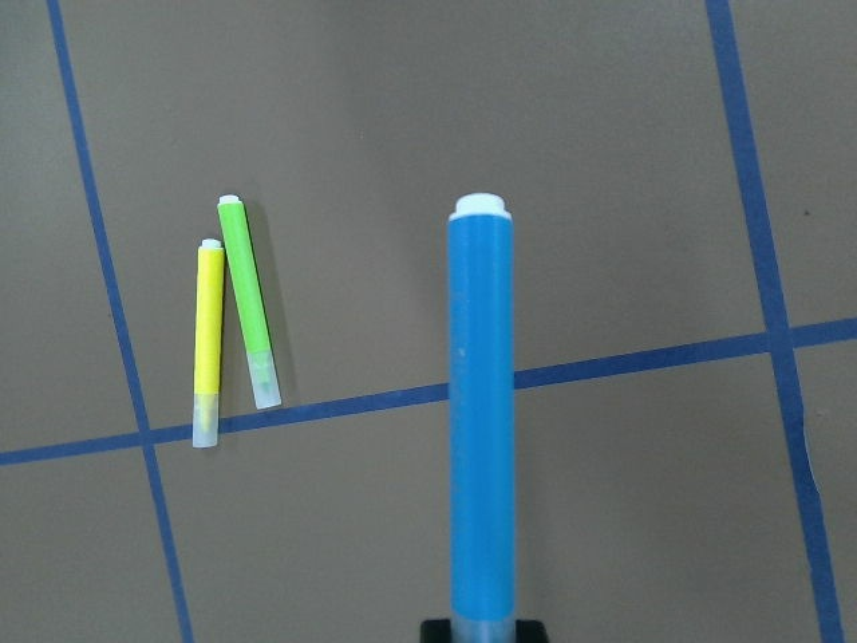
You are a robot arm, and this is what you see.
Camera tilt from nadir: 19°
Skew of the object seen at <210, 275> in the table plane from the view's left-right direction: 85°
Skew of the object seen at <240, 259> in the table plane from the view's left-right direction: 79°
